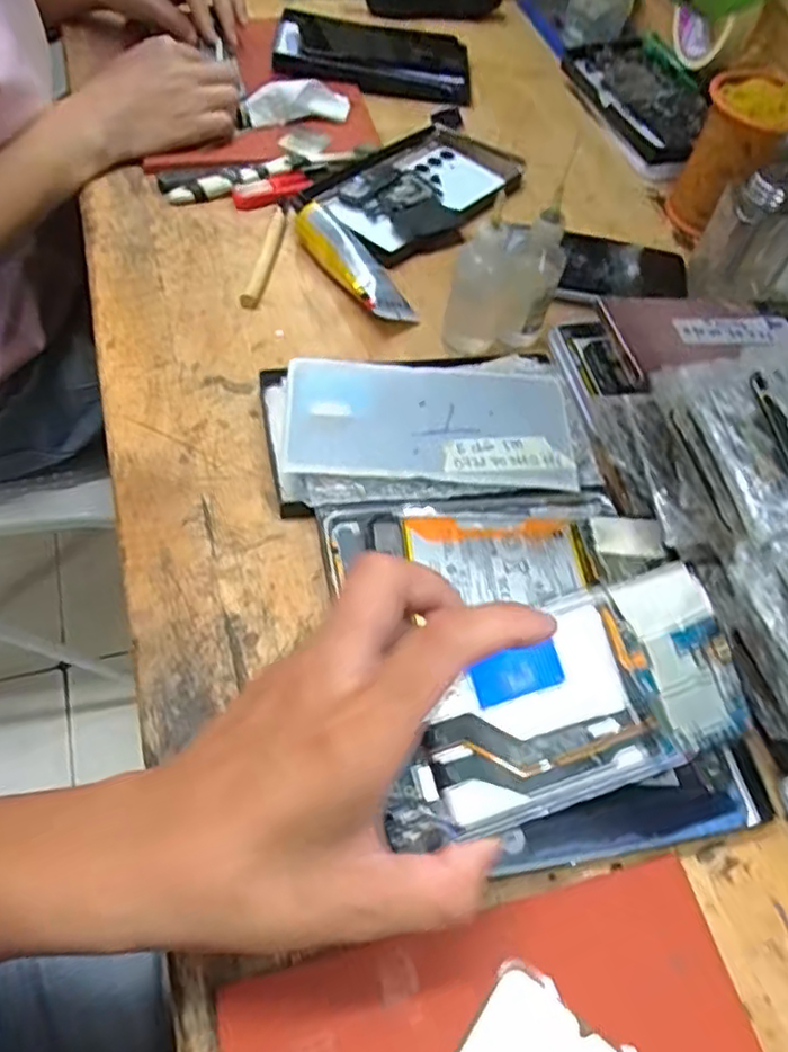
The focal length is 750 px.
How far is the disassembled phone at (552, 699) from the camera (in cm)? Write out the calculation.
Edge pixels: (385, 818), (740, 685)
True size across the view ≈ 14.4 cm
Size in the image = √((740 − 385)² + (818 − 685)²) = 379 px
Depth = focal length × true size ÷ size in the image = 750 × 14.4 ÷ 379 = 28.5 cm
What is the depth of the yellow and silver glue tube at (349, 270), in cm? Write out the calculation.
Edge pixels: (297, 211), (410, 324)
True size across the view ≈ 11.3 cm
Size in the image = √((410 − 297)² + (324 − 211)²) = 160 px
Depth = focal length × true size ÷ size in the image = 750 × 11.3 ÷ 160 = 53.0 cm
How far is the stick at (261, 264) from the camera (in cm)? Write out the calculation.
Edge pixels: (285, 210), (246, 309)
True size across the view ≈ 7.8 cm
Size in the image = √((285 − 246)² + (309 − 210)²) = 106 px
Depth = focal length × true size ÷ size in the image = 750 × 7.8 ÷ 106 = 55.2 cm
